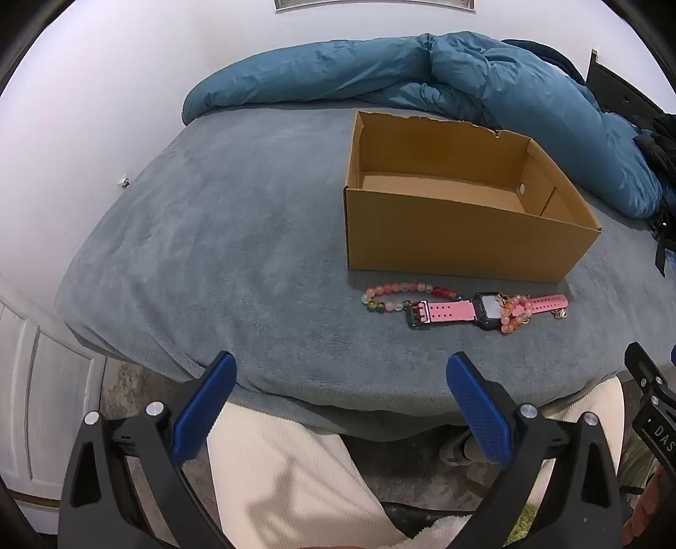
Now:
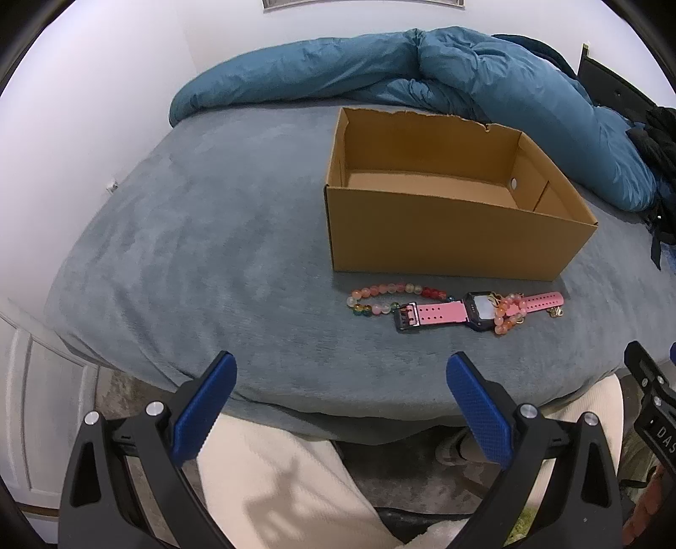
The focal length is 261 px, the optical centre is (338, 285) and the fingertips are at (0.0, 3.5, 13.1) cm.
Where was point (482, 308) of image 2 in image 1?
[490, 308]
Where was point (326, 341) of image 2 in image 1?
[341, 336]
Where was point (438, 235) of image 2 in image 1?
[451, 237]
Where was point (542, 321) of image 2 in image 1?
[546, 321]
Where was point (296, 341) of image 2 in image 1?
[313, 335]
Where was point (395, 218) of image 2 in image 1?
[411, 220]
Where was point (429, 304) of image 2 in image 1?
[439, 302]
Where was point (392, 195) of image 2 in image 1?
[406, 198]
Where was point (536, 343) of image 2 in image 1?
[541, 342]
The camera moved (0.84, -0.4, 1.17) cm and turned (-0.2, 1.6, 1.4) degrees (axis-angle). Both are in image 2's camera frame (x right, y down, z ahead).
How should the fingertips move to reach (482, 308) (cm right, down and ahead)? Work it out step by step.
Same point in image 1: (490, 308)
Lens distortion: too large to triangulate
Depth: about 23.4 cm
Right of the camera: about 14.6 cm
Down from the camera: about 2.4 cm
From the fingertips = (right, down, depth) - fingertips = (14.6, 2.4, 23.4) - (0.0, 3.5, 13.1) = (14.6, -1.1, 10.3) cm
Between the fingers? no
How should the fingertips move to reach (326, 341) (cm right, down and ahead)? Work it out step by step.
Same point in image 1: (341, 336)
Lens distortion: small
With the camera's turn undone = (341, 336) rotated by (0.2, -1.6, -1.4) degrees = (335, 335)
Shift in x = 335 - 326 = 9 px, too small to triangulate
Depth: about 23.5 cm
Right of the camera: about -1.1 cm
Down from the camera: about 5.2 cm
From the fingertips = (right, down, depth) - fingertips = (-1.1, 5.2, 23.5) - (0.0, 3.5, 13.1) = (-1.1, 1.7, 10.4) cm
Between the fingers? no
